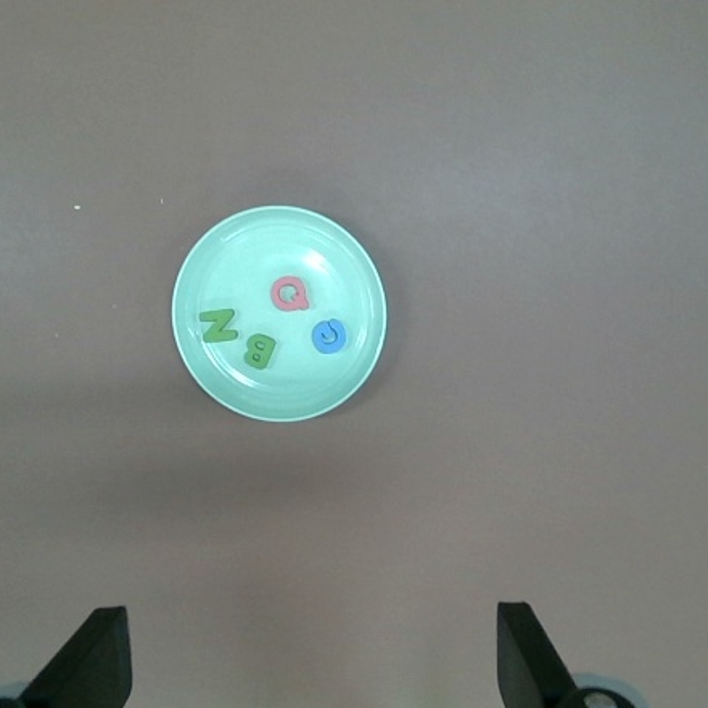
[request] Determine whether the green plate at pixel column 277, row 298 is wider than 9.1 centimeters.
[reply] Yes
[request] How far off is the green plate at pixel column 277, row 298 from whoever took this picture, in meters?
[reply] I'd say 0.591 meters.
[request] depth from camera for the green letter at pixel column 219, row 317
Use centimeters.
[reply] It's roughly 59.5 centimeters from the lens.
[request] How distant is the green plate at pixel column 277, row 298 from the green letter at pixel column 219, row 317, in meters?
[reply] ~0.059 meters
